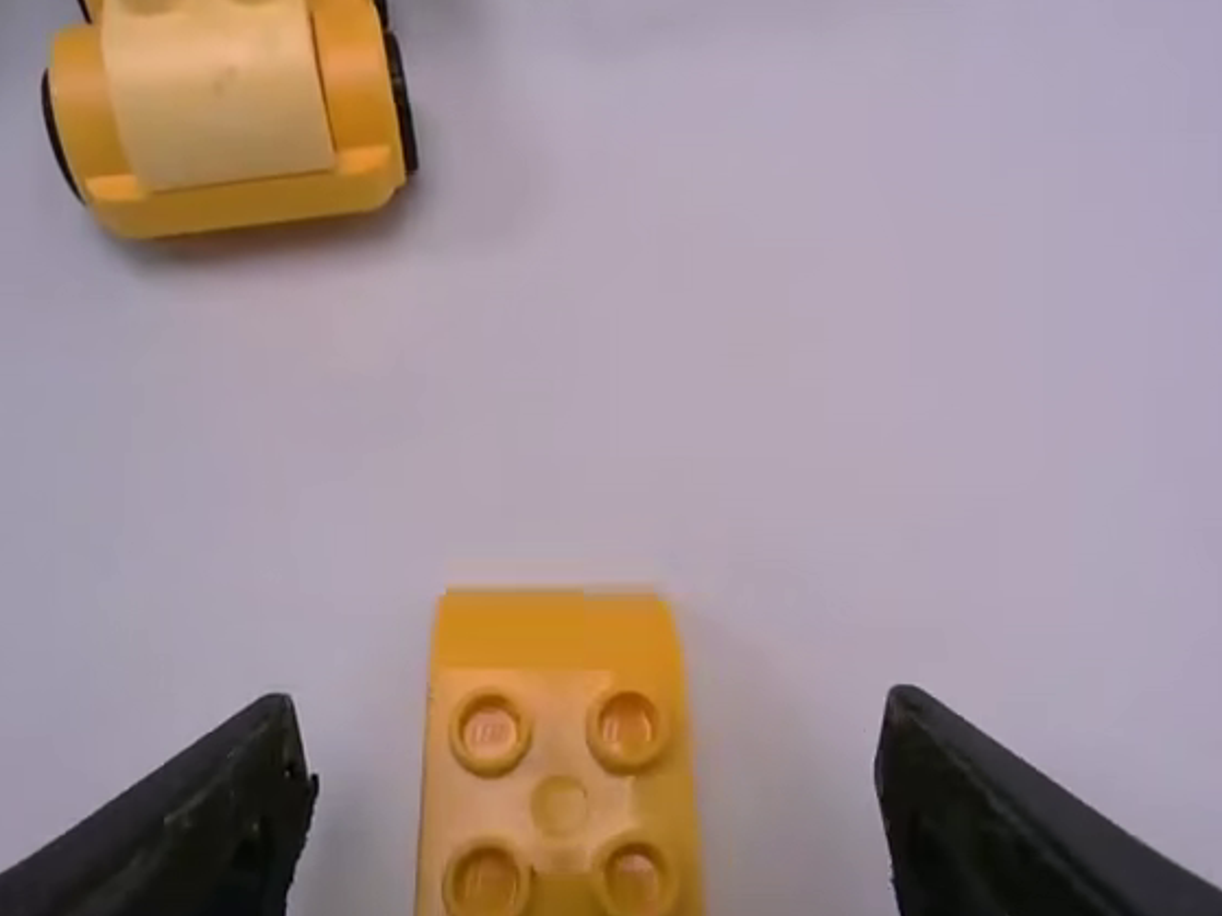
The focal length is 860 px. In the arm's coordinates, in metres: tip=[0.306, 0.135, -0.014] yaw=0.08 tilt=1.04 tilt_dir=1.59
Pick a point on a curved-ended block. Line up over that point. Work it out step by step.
Curved-ended block: at (558, 770)
Going straight down, the gripper lands at: (590, 747)
Error right in the image ≈ -0.003 m
Error up in the image ≈ -0.002 m
Image right, in the arm's axes = (cos(yaw), sin(yaw)) = (cos(0.08), sin(0.08)) = (0.997, 0.080)
Image up, in the arm's axes = (-sin(yaw), cos(yaw)) = (-0.080, 0.997)
Move = error right × image right + error up × image up = -0.003 × (0.997, 0.080) + (-0.002) × (-0.080, 0.997) = (-0.003, -0.002) m
Goal = tip + move = (0.306, 0.135) + (-0.003, -0.002) = (0.303, 0.133) m
Distance to move = √((-0.003)² + (-0.002)²) = 0.004 m
Already lined up (within 0.02 m)? 0.004 < 0.02, so yes
